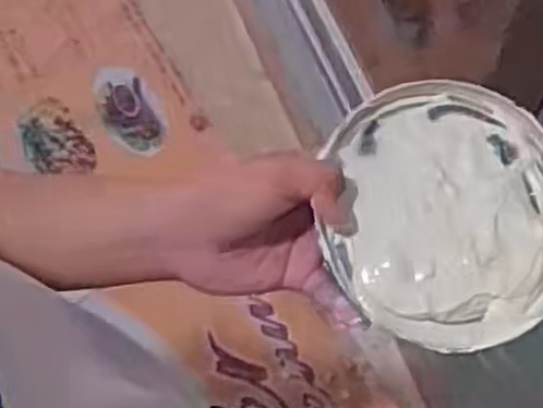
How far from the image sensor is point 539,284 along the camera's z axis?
47.3 centimetres

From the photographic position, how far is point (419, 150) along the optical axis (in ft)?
1.606

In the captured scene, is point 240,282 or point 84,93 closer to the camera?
point 240,282

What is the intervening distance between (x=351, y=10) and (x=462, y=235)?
5.429 feet

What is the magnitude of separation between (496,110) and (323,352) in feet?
3.456

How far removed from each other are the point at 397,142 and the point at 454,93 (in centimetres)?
4.5

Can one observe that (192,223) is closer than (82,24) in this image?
Yes

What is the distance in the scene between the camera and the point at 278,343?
150.3 cm

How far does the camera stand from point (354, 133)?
48.6 cm

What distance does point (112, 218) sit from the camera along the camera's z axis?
47.1 cm

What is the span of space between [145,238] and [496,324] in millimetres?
197

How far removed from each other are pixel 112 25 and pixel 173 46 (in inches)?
7.06

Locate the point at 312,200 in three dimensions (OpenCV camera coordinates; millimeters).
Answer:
(22, -2, 448)

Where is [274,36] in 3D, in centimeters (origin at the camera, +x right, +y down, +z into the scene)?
(0.5, -32.9, 165.4)

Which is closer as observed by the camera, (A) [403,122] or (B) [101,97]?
(A) [403,122]

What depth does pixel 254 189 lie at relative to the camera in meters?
0.449

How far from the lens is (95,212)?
1.563 feet

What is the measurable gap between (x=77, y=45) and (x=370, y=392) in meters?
0.894

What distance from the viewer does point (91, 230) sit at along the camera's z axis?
1.553ft

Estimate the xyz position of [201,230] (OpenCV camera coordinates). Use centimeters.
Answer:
(-3.7, 1.4, 45.6)

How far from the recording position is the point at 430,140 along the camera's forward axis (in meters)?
0.492
